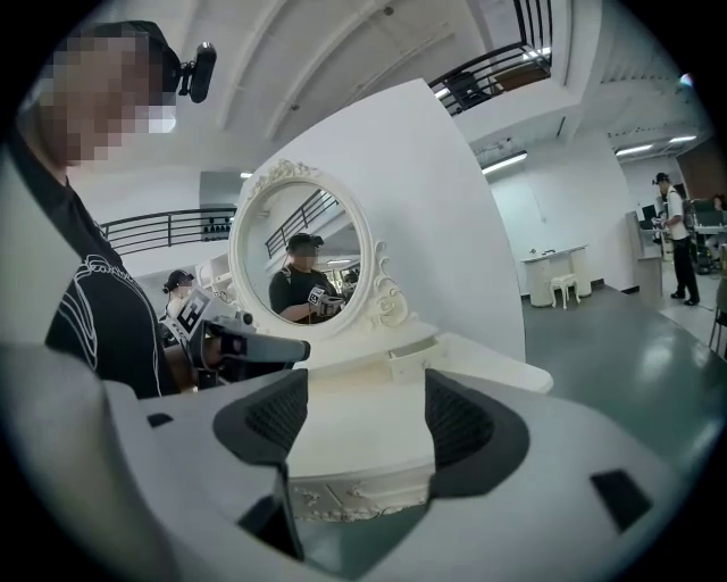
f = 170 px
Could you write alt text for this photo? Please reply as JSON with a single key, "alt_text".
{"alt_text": "Fisheye view past two dark gripper jaws toward a cream vanity with an ornate round mirror, in a bright white room where people are wearing caps."}
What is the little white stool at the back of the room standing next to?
The little white stool is next to a pale table against the back wall.
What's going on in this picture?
A person in a black shirt and a head-mounted camera is working with handheld grippers in front of a cream dressing table in a large indoor space.
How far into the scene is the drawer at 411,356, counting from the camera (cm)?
41.0
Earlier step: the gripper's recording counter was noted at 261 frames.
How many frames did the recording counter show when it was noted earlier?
The recording counter showed 261 frames.
